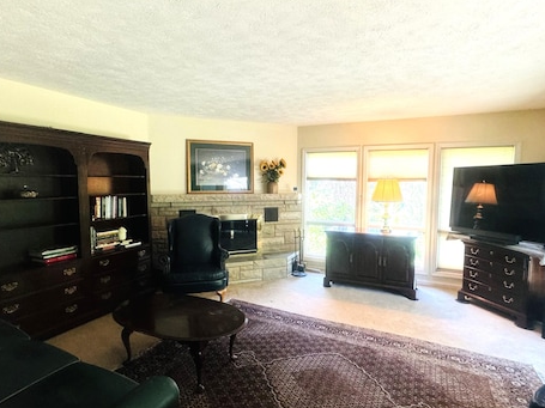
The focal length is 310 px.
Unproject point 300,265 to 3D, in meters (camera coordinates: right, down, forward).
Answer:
(0.45, 0.98, 5.04)

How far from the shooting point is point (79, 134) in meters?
3.22

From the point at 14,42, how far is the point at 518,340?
4.69 m

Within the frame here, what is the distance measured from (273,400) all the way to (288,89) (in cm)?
268

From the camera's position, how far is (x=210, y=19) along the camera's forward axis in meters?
1.79

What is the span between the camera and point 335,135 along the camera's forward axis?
492cm

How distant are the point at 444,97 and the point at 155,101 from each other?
3.24 meters

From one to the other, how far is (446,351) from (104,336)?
3102mm

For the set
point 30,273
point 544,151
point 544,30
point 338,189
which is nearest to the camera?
point 544,30

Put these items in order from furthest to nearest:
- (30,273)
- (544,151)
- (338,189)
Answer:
(338,189) → (544,151) → (30,273)

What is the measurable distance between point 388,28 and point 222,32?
39.7 inches

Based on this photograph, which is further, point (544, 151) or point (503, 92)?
point (544, 151)

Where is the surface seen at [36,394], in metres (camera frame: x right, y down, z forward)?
(-1.15, 0.93, 1.56)

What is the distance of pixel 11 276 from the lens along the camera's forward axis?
108 inches

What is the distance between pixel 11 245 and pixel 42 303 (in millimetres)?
658

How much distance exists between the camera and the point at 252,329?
3063 mm

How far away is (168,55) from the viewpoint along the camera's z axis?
2316 mm

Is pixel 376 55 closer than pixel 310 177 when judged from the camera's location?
Yes

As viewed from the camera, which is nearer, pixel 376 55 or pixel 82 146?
pixel 376 55

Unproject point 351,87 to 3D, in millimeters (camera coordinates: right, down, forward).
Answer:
(782, -1143, 3060)

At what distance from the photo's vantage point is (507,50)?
6.98 ft

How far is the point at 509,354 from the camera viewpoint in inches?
104

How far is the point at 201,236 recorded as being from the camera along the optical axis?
412cm
